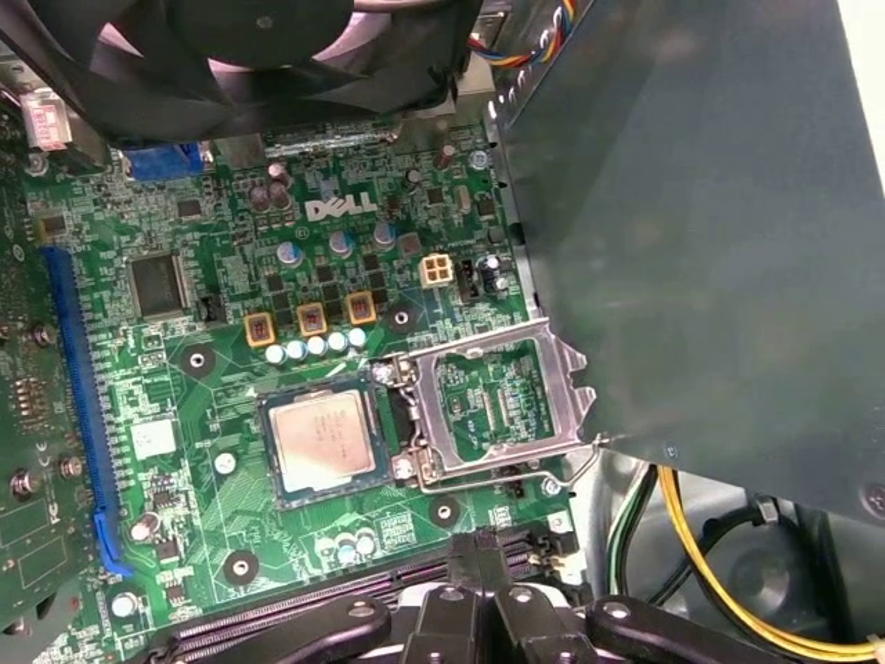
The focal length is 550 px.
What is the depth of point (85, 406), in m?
0.178
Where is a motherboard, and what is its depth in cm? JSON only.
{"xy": [256, 314], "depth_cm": 19.2}
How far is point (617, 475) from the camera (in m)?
0.228
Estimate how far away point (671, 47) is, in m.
0.120
